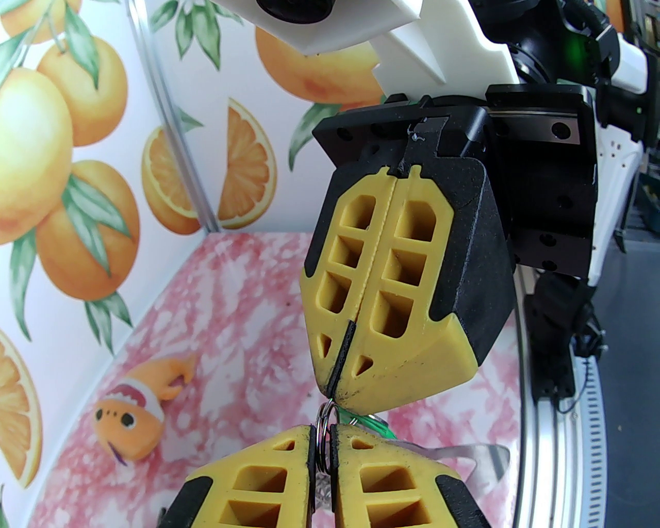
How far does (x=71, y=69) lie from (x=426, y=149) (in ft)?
2.290

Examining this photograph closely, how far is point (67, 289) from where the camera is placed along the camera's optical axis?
0.503 meters

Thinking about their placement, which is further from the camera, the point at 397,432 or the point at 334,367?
the point at 397,432

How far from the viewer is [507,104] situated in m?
0.082

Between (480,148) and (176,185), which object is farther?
(176,185)

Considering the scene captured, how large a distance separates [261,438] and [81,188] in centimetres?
53.6

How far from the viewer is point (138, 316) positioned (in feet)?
2.218

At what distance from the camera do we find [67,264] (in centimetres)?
50.1

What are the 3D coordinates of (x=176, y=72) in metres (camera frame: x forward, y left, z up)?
(0.634, 0.328, 0.432)

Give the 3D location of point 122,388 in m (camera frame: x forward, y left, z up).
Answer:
(0.414, 0.287, -0.177)

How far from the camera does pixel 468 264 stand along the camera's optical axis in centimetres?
7.1

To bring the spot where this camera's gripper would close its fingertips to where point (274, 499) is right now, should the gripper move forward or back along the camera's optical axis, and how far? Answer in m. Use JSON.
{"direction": "back", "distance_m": 0.036}

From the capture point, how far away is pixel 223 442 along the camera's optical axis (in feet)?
1.383

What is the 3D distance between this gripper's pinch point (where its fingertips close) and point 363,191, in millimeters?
69

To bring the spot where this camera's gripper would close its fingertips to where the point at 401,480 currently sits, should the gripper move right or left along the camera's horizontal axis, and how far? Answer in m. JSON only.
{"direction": "right", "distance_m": 0.024}

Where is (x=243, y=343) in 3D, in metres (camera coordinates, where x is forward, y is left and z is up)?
(0.562, 0.132, -0.129)

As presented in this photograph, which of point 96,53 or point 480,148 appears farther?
point 96,53

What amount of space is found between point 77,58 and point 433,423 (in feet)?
2.815

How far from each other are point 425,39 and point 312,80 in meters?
0.588

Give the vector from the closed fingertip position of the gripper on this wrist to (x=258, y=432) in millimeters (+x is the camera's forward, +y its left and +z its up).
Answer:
(337, 82, -182)

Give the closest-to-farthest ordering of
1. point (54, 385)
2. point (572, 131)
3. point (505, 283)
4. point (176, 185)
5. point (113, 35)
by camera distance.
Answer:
point (572, 131) < point (505, 283) < point (54, 385) < point (113, 35) < point (176, 185)

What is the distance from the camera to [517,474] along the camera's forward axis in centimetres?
30.6

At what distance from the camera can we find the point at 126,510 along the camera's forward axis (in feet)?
1.091

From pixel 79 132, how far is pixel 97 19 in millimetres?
260

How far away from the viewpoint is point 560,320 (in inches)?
13.77

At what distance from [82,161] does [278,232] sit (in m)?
0.505

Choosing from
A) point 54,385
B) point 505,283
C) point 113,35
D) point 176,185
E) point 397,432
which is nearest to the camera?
point 505,283
